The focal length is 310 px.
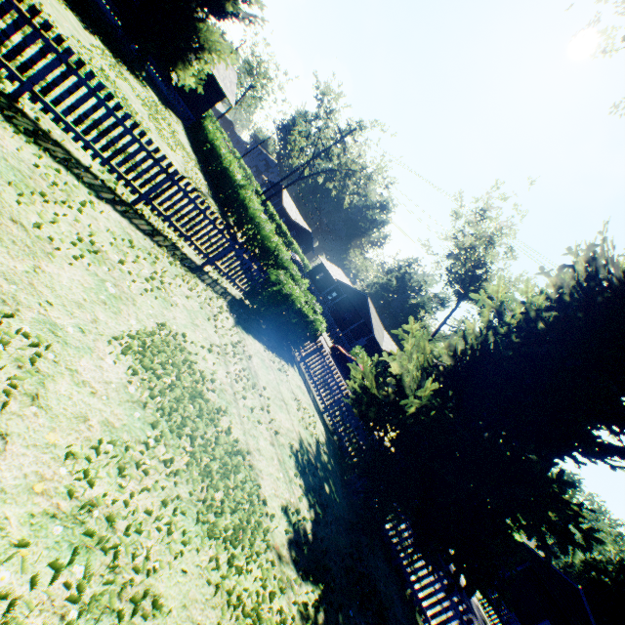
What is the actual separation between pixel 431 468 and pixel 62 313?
31.3 feet

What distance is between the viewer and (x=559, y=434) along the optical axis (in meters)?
7.39

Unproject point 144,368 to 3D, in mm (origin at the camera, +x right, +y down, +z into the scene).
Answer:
(-2405, 802, 4461)

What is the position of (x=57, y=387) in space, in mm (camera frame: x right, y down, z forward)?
(-2576, 754, 3152)

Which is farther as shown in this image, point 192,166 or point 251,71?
point 251,71

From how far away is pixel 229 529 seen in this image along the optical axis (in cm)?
404

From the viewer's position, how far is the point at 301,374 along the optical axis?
1277 cm

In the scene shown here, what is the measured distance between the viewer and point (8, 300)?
3.22 metres

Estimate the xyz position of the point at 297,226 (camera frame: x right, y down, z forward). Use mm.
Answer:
(-3379, -19290, 69750)

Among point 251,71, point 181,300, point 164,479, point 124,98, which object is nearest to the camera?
point 164,479

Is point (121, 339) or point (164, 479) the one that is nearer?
point (164, 479)

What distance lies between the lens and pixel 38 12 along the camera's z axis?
16.3 ft

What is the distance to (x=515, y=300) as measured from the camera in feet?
30.8

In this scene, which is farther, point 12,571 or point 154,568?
point 154,568

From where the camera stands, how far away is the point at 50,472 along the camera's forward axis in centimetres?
266

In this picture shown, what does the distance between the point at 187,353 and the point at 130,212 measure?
380 centimetres

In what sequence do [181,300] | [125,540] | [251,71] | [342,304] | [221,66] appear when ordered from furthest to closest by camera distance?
[251,71], [342,304], [221,66], [181,300], [125,540]

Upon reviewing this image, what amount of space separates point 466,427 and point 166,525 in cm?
834

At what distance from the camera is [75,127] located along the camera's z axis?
20.1 ft

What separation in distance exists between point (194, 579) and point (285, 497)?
284 cm

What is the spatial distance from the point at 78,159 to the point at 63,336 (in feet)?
15.7

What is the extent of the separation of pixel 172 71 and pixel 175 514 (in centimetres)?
2663

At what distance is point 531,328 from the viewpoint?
28.1 ft
